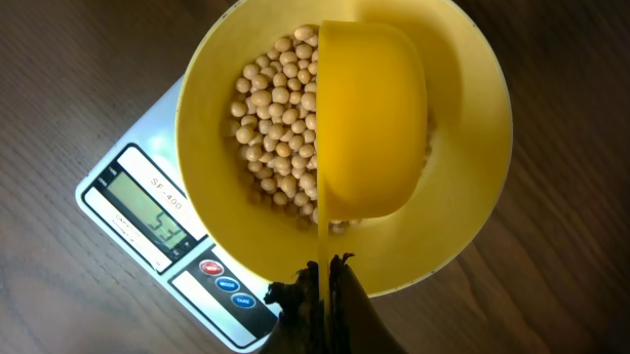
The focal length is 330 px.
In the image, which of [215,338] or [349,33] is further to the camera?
[215,338]

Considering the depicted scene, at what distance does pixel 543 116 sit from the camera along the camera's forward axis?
193mm

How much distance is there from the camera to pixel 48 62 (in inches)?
7.55

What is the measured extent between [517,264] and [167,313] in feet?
0.786

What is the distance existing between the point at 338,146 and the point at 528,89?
162mm

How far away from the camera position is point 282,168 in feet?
0.491

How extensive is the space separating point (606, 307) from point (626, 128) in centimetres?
12.1

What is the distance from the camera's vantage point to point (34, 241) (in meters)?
0.221

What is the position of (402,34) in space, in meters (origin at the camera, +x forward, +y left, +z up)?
(0.098, -0.026, 0.043)

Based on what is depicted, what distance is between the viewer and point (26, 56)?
0.628 feet

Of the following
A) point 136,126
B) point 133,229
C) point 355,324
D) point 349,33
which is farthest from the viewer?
point 133,229

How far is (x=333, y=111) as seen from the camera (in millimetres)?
85

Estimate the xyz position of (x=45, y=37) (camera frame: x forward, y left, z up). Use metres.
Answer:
(0.188, 0.154, 0.080)

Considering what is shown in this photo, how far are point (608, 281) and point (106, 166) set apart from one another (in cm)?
32.3

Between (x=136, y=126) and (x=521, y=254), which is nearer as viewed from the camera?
(x=136, y=126)

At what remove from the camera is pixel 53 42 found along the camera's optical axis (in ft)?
0.619

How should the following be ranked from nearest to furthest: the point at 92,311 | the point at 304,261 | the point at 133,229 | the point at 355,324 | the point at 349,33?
the point at 355,324
the point at 349,33
the point at 304,261
the point at 133,229
the point at 92,311

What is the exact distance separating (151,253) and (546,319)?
26.5 centimetres

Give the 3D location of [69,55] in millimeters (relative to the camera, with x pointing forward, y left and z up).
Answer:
(191, 142, 70)

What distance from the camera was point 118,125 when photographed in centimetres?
20.0

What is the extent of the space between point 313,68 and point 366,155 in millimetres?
66

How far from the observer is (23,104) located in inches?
7.81

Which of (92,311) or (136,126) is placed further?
(92,311)
